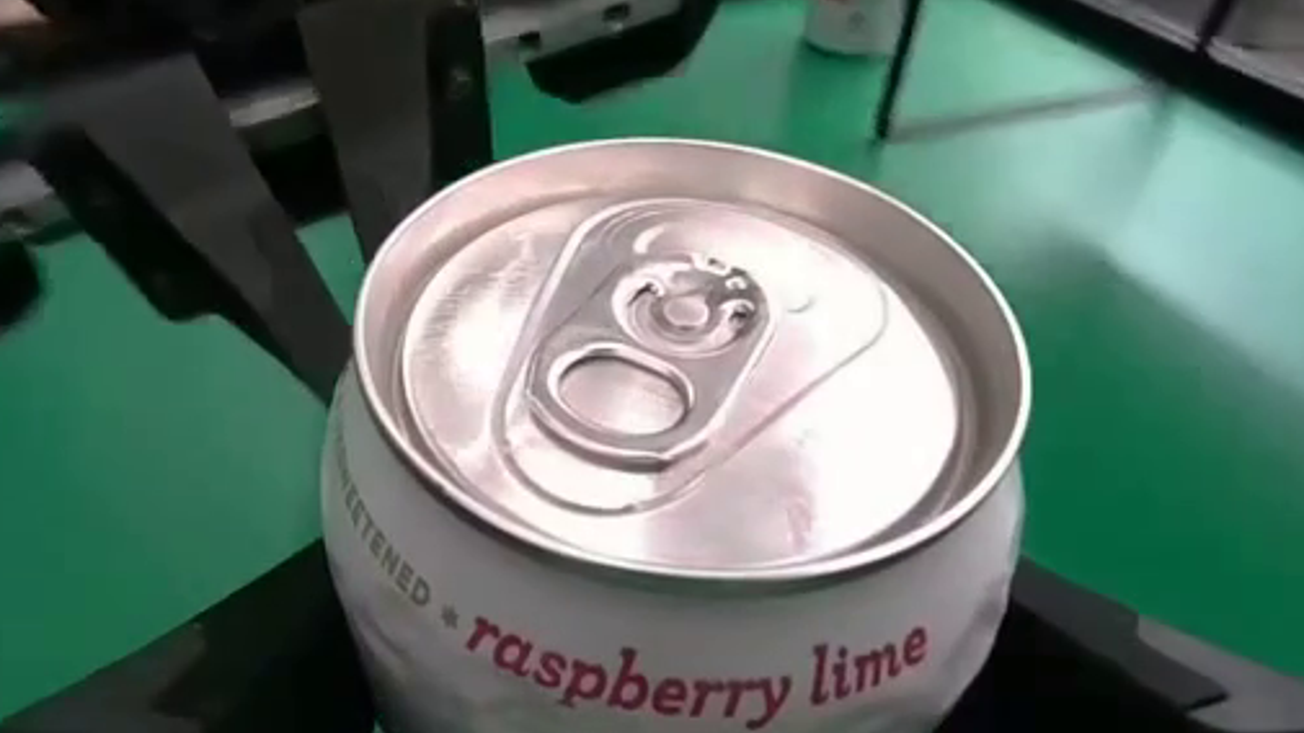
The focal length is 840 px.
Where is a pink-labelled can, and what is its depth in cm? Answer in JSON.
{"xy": [675, 494], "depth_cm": 6.4}
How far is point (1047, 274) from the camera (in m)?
0.331
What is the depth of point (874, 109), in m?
0.435
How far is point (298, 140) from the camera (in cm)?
15.1
